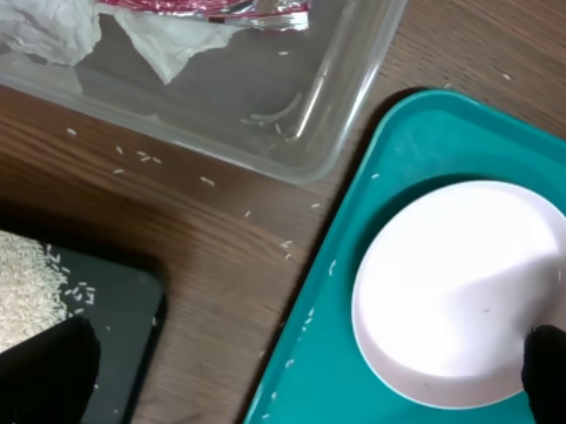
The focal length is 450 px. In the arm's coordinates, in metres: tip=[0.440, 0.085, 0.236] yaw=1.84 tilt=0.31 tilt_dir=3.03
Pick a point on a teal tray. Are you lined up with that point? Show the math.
Teal tray: pixel (446, 142)
Going straight down, the gripper lands at: (273, 174)
Gap right in the image ~ 0.128 m
Gap up in the image ~ 0.024 m
Image right, in the arm's axes = (cos(yaw), sin(yaw)) = (cos(1.84), sin(1.84)) = (-0.266, 0.964)
Image up, in the arm's axes = (-sin(yaw), cos(yaw)) = (-0.964, -0.266)
Move = gap right * image right + gap up * image up = 0.128 * (-0.266, 0.964) + 0.024 * (-0.964, -0.266) = (-0.057, 0.117) m
Target = tip + move = (0.440, 0.085) + (-0.057, 0.117) = (0.383, 0.202) m
Length of the move = sqrt((-0.057)**2 + 0.117**2) = 0.130 m
Lined up (within 0.02 m)? 0.130 >= 0.02, so no
